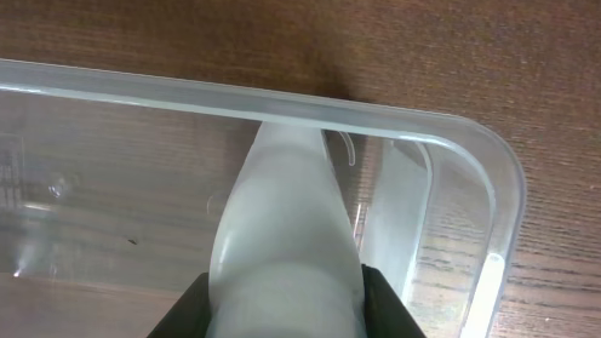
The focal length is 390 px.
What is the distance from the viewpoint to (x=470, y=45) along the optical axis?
0.18 metres

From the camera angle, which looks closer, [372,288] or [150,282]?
[372,288]

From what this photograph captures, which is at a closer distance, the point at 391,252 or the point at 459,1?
the point at 459,1

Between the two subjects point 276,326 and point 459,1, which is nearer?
point 276,326

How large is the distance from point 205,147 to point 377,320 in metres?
0.14

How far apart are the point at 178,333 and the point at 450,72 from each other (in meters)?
0.16

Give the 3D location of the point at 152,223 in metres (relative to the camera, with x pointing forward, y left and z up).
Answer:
(0.197, 0.076, -0.028)

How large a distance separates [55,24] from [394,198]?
17.9 cm

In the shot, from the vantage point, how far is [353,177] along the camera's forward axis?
193 mm

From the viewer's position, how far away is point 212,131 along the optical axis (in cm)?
18.4

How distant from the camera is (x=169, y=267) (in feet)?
0.67

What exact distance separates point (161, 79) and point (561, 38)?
0.18 metres

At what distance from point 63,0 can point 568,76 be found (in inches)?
9.10

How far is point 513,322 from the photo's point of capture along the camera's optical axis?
0.729ft

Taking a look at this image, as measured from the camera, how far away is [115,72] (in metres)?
0.17

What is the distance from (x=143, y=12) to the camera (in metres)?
0.17

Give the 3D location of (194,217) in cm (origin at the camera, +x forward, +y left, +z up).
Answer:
(19.7, 5.4, -2.5)

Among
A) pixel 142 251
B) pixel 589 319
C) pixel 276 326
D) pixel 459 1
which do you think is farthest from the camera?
pixel 589 319

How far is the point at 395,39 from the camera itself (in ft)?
0.58

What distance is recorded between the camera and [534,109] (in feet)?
0.62

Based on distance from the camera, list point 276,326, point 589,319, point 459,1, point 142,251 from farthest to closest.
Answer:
point 589,319 > point 142,251 > point 459,1 > point 276,326

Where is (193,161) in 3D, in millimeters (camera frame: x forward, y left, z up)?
(188, 52, 4)

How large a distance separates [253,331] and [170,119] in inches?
5.30
